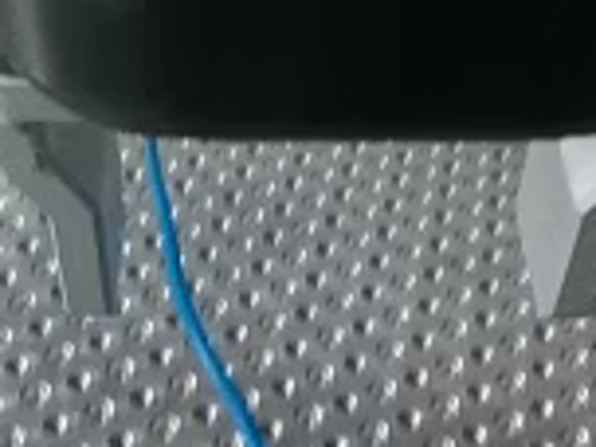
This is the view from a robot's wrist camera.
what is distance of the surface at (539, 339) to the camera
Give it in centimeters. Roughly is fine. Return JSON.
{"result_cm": 41}
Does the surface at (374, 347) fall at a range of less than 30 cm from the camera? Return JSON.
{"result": false}
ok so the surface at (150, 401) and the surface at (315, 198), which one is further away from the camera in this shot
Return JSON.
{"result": "surface at (315, 198)"}
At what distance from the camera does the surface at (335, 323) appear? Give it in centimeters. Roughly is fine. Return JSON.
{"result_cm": 40}
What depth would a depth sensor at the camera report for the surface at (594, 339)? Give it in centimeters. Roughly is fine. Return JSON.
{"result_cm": 41}
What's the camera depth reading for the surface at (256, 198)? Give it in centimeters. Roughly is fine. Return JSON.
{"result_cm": 46}
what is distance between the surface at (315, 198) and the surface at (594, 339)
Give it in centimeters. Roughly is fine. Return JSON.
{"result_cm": 12}
